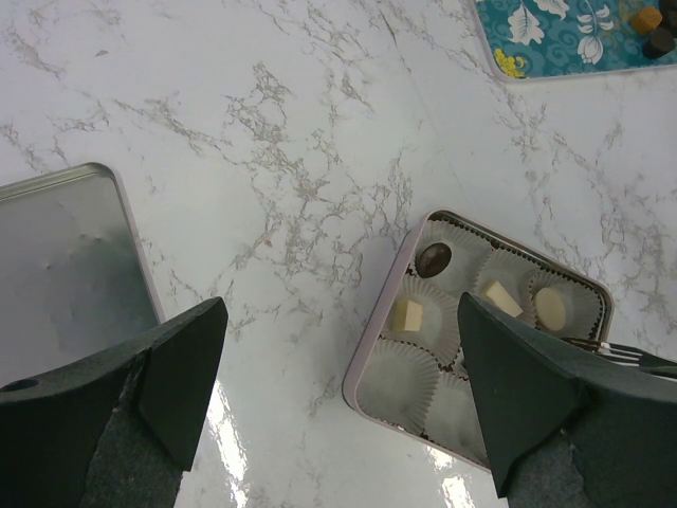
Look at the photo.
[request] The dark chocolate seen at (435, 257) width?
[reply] Approx. 1.0 inches
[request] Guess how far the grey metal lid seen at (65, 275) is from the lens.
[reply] Approx. 13.6 inches
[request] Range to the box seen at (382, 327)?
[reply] Approx. 12.5 inches
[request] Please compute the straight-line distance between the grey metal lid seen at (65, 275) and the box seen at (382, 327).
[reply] Approx. 10.6 inches
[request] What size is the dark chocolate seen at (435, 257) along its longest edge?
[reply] Approx. 1.5 inches
